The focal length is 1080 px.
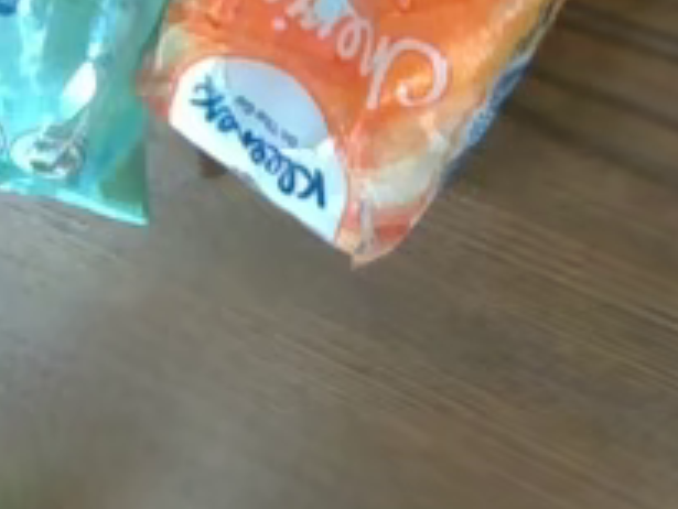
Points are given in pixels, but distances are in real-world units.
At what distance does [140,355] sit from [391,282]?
8.0 centimetres

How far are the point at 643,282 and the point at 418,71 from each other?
0.203 feet

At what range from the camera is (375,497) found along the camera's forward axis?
9.92 inches

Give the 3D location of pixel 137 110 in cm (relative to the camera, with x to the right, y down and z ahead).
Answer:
(-3.6, -2.6, 19.4)

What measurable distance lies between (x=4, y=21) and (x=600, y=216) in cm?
10.4

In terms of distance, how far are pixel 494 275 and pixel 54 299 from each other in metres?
0.123

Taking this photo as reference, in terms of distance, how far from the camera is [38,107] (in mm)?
182

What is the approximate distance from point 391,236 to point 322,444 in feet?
0.289

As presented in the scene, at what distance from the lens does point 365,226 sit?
6.90 inches

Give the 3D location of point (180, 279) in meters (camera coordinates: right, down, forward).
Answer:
(-0.036, 0.005, 0.246)

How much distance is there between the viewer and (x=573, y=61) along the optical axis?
172mm

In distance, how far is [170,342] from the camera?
0.852ft

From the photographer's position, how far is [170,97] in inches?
7.12

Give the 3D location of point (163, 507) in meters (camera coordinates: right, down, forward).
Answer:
(-0.047, 0.067, 0.297)

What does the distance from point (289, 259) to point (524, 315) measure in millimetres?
51

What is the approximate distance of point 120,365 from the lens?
0.274 meters

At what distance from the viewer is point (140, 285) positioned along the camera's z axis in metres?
0.254

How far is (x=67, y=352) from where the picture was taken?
28.2cm
